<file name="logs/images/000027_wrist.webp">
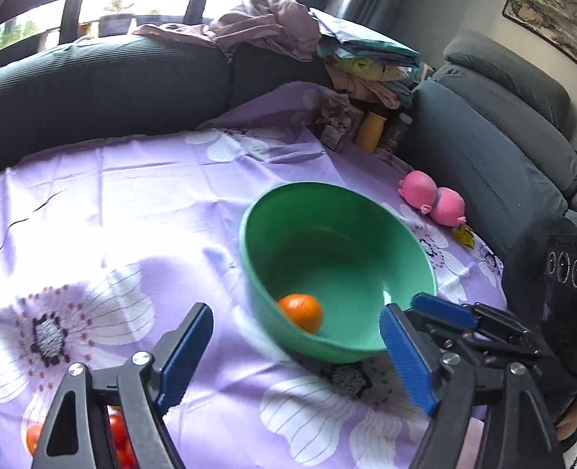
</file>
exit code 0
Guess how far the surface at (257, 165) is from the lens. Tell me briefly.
The camera depth at the surface at (257, 165) is 39.5 cm.
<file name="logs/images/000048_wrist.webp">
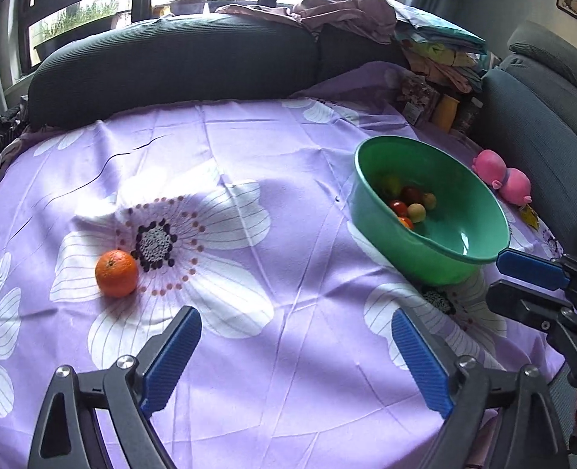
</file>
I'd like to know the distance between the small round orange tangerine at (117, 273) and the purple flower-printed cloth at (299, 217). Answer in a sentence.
As the crow flies, the small round orange tangerine at (117, 273) to the purple flower-printed cloth at (299, 217) is 17.6 cm.
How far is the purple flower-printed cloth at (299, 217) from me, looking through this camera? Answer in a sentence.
The depth of the purple flower-printed cloth at (299, 217) is 24.6 cm.
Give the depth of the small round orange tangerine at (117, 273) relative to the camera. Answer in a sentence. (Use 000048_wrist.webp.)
The distance from the camera to the small round orange tangerine at (117, 273) is 17.4 cm.
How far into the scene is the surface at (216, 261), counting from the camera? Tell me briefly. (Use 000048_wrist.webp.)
The depth of the surface at (216, 261) is 22.6 cm.
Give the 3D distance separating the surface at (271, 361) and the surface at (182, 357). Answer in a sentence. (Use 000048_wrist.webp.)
Taking depth into account, the surface at (271, 361) and the surface at (182, 357) are 10.5 cm apart.
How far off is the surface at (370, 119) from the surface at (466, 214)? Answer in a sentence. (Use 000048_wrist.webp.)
From the surface at (466, 214) to the surface at (370, 119) it is 28.5 cm.
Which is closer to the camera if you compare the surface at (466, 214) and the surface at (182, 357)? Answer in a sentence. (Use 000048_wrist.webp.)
Looking at the surface at (466, 214) and the surface at (182, 357), what sits nearer the lens is the surface at (182, 357).
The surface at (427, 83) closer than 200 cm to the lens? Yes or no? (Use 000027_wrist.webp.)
yes
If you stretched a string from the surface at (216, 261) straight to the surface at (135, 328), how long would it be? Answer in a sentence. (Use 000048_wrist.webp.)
As the crow flies, the surface at (216, 261) to the surface at (135, 328) is 9.8 cm.
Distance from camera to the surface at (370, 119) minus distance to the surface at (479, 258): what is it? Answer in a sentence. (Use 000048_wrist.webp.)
The surface at (370, 119) is farther from the camera than the surface at (479, 258) by 29.6 cm.
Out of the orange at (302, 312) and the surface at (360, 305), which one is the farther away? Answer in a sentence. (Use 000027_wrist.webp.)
Of the orange at (302, 312) and the surface at (360, 305), the one sitting further away is the surface at (360, 305).
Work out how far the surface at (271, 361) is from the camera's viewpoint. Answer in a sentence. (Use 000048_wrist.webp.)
The range from the camera to the surface at (271, 361) is 17.6 cm.
